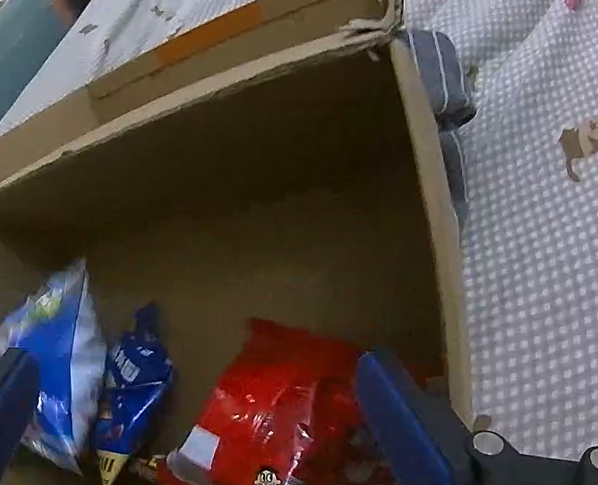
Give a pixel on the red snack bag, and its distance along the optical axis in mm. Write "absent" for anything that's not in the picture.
(289, 424), 163 mm
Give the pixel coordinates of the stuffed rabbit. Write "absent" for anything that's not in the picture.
absent
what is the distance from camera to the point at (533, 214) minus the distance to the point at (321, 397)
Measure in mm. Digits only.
69
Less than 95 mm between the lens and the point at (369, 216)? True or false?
false
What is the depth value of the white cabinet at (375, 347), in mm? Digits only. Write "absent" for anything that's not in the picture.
absent
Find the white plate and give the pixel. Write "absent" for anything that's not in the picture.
absent
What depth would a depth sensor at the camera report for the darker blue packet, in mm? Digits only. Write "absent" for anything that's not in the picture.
223
